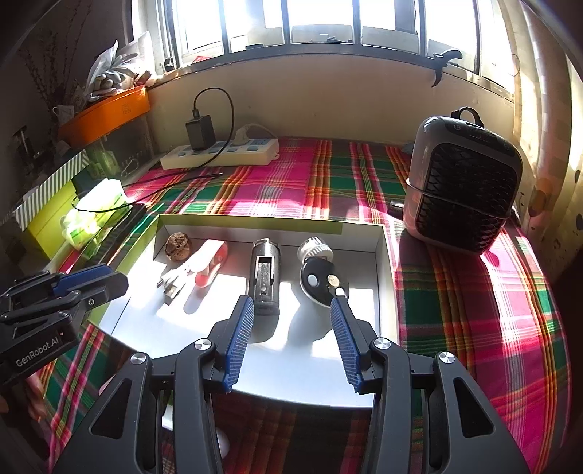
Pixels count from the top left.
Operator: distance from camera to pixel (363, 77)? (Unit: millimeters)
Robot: Around 335 millimetres.
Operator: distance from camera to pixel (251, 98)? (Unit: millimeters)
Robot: Around 413 millimetres.
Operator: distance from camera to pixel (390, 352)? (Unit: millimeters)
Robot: Around 70 millimetres.
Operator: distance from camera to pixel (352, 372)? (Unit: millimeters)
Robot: Around 73 millimetres.
